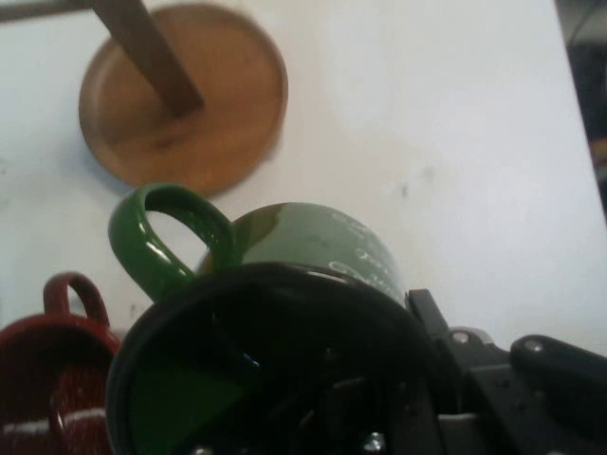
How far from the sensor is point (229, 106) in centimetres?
39.8

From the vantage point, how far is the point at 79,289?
1.197 feet

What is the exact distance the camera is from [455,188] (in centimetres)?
38.5

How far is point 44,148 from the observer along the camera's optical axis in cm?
41.4

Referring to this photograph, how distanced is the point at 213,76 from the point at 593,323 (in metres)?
0.298

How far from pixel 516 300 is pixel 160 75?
26.3 cm

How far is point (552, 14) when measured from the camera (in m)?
0.405

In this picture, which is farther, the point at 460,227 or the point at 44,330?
the point at 460,227

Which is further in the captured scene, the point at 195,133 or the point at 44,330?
the point at 195,133

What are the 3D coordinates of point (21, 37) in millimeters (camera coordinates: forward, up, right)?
(435, 143, -212)

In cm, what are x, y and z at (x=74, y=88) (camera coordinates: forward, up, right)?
(42.2, 10.1, -16.7)

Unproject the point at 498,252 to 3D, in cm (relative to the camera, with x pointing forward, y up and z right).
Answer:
(37.4, -1.7, 12.6)

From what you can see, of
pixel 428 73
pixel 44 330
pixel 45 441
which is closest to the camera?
pixel 44 330

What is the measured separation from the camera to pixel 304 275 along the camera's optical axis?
125mm

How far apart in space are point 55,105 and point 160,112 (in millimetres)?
86

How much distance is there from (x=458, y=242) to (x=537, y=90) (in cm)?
12.0

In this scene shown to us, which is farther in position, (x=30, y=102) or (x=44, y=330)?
(x=30, y=102)

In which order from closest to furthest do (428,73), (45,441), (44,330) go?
(44,330) < (45,441) < (428,73)

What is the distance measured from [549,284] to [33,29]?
1.345ft

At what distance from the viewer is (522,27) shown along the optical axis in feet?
1.330

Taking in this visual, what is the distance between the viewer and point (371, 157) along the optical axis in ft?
1.292

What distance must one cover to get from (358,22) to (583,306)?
24.7cm

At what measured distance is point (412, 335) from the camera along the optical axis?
0.422 ft
